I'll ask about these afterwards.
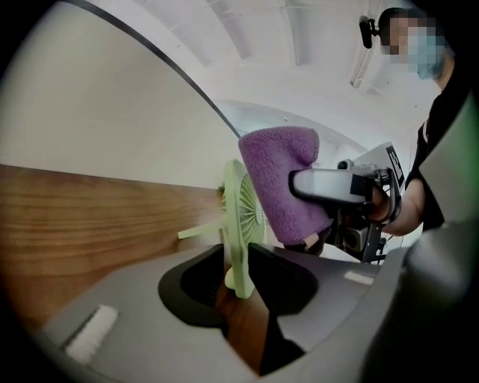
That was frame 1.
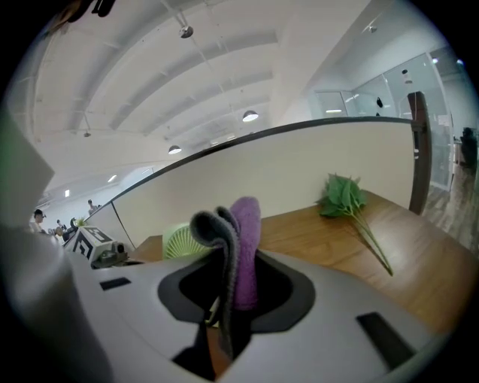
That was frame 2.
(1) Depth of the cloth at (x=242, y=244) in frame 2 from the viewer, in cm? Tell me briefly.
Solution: Around 8.9 centimeters.
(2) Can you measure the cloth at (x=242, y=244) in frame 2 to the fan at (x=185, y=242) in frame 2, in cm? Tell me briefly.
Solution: About 11.3 centimeters apart.
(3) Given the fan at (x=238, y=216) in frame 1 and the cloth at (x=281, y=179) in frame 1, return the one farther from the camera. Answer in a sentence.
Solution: The fan is more distant.
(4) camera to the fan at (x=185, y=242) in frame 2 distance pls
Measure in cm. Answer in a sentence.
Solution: The camera is 15.5 centimeters from the fan at (x=185, y=242) in frame 2.
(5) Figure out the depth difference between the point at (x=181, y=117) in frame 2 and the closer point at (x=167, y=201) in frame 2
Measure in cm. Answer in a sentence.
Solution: I'd say 332.7 centimeters.
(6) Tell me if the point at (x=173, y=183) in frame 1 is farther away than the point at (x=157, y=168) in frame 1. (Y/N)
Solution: Y
